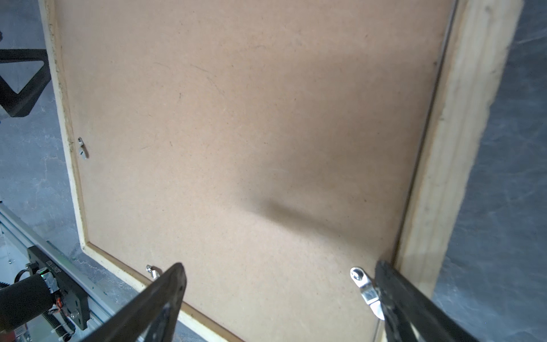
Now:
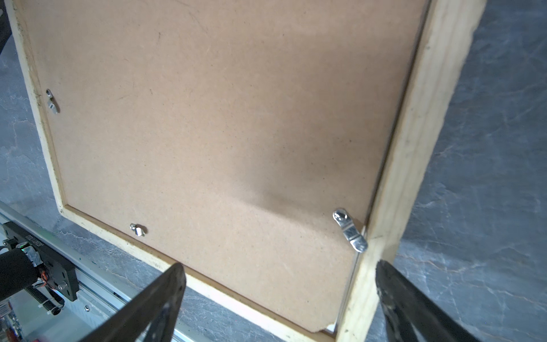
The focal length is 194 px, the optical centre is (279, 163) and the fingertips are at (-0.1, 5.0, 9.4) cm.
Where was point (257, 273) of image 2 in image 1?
[272, 327]
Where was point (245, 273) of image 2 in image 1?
[259, 326]
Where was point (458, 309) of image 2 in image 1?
out of view
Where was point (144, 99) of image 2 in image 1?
[164, 150]
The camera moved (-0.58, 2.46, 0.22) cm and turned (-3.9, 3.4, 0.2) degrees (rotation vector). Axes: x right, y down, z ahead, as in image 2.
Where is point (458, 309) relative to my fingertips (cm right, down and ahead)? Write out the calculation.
Same point in image 1: out of view, so can't triangulate
Depth ≈ 11.1 cm
Right of the camera ≈ 10.2 cm
Down from the camera ≈ 7.9 cm
From the fingertips = (right, down, depth) - fingertips = (10.2, 7.9, 11.1) - (-0.1, 5.0, 9.4) = (10.3, 2.9, 1.7) cm
Is that point where the fingertips would close? no
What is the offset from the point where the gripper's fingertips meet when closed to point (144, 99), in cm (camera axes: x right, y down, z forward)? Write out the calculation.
Same point in image 1: (164, 150)
Lens distortion: small, but non-square pixels can throw off triangulation
Depth ≈ 15.1 cm
Right of the camera ≈ -10.7 cm
Down from the camera ≈ -4.7 cm
From the fingertips = (right, down, depth) - fingertips = (-10.7, -4.7, 15.1) - (-0.1, 5.0, 9.4) = (-10.6, -9.7, 5.7) cm
Is that point where the fingertips would close? no
